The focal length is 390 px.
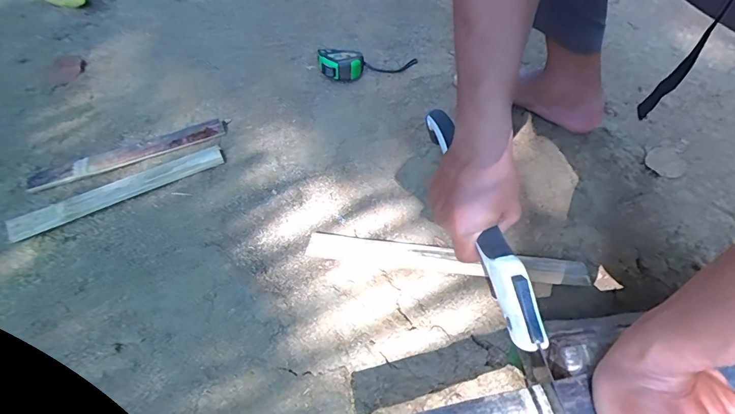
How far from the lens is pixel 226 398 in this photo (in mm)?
417

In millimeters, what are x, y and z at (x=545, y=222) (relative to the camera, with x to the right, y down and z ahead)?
(251, 22, 557)

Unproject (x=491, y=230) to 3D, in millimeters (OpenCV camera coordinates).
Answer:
(121, 23, 385)

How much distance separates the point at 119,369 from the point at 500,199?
44.0 centimetres

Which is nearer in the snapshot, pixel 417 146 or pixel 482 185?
pixel 482 185

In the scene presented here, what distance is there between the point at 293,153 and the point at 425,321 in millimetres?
323

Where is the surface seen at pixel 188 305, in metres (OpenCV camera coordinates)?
(-0.212, 0.117, 0.467)

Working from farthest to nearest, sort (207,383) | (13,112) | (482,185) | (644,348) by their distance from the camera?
(13,112) > (207,383) > (482,185) > (644,348)

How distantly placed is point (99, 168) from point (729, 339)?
0.760 m

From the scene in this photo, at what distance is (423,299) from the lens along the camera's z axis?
0.482m

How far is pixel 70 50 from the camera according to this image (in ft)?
2.913

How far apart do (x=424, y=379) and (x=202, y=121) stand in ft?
1.749

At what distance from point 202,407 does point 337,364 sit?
14.6 cm

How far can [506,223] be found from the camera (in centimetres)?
39.4

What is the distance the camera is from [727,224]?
0.579m

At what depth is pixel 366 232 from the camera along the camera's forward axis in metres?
0.548

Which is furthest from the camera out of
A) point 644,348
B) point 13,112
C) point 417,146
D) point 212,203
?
point 13,112

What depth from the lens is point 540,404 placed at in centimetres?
31.3

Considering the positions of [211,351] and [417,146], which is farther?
[417,146]

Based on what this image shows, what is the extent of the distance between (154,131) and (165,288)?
31.0cm

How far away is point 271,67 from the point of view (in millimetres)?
775

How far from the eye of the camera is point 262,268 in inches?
20.06

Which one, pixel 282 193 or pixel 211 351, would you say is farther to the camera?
pixel 282 193
